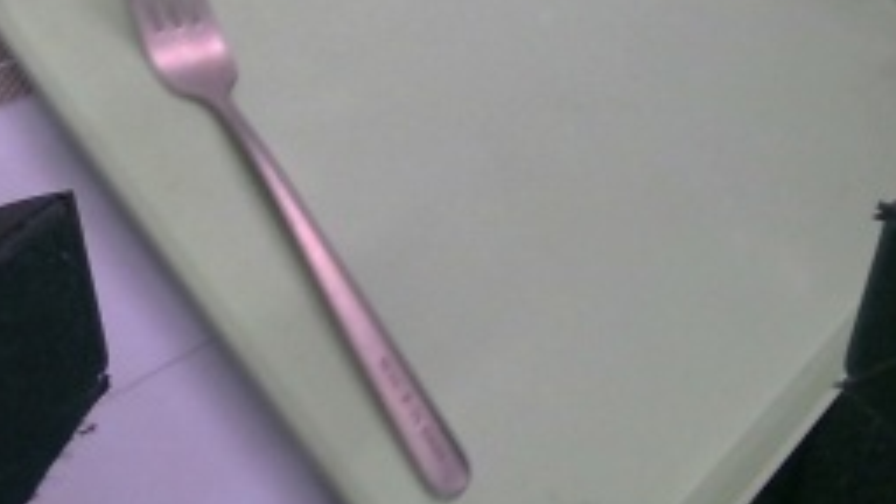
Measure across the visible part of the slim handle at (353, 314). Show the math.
Actual size ~ 12.8 cm
Endpoints: (228, 99), (457, 492)
Size in the image = sqrt((457 - 228)**2 + (492 - 99)**2) = 455 px
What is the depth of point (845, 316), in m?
0.26
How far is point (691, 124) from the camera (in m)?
0.28
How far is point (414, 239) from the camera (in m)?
0.22
